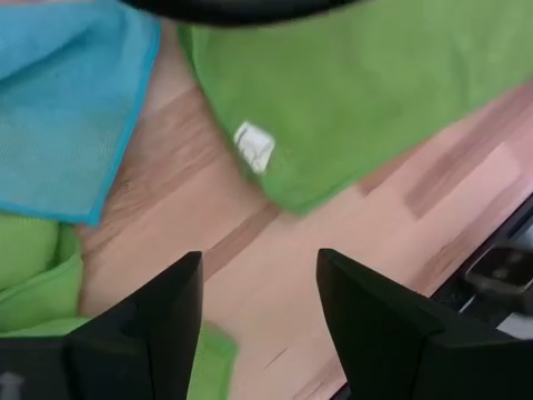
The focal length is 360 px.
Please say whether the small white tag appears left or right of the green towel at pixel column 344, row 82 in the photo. left
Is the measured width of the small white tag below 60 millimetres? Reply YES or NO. YES.
